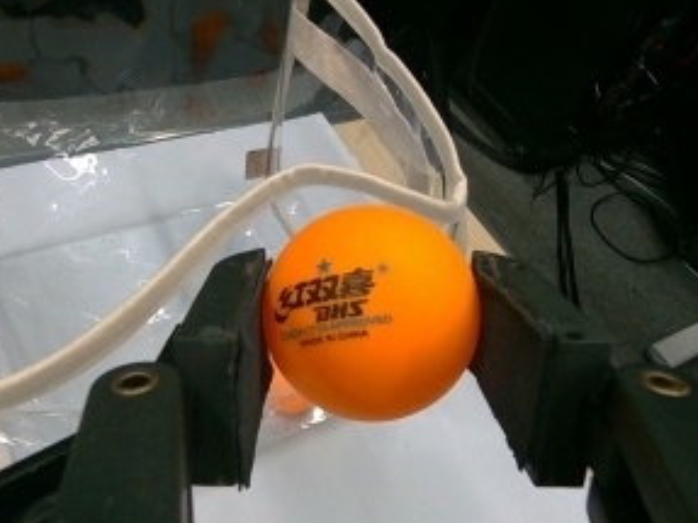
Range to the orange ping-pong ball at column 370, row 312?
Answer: About 2.7 inches
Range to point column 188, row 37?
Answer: About 12.5 inches
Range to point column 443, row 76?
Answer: About 57.1 inches
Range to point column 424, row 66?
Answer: About 56.4 inches
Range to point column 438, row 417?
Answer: About 14.7 inches
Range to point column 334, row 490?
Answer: About 12.8 inches
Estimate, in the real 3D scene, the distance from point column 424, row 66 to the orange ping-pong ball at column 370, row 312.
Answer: About 58.1 inches
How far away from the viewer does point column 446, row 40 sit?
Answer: About 54.1 inches
